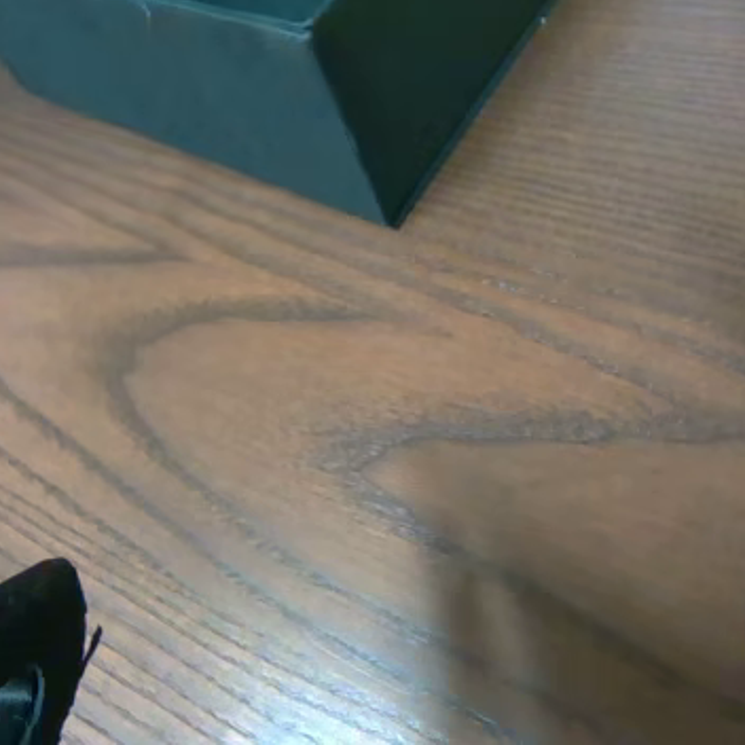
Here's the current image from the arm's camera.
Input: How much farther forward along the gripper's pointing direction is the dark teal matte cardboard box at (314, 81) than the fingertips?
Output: It's 123 mm.
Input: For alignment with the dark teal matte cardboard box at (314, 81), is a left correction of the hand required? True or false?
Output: True
